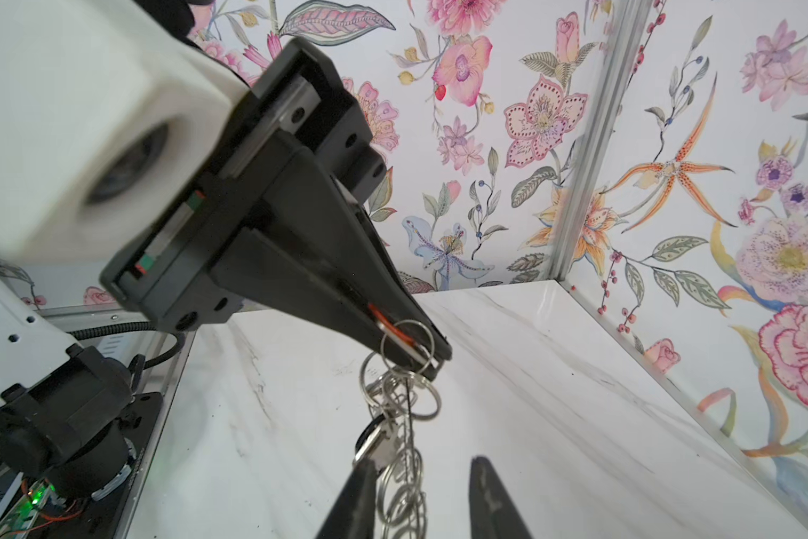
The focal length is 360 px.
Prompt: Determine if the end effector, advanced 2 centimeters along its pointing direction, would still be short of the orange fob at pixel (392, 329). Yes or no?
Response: Yes.

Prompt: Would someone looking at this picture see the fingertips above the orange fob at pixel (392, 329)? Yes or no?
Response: No.

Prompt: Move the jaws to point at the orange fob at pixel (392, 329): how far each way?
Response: Left 0.8 centimeters, then up 1.8 centimeters.

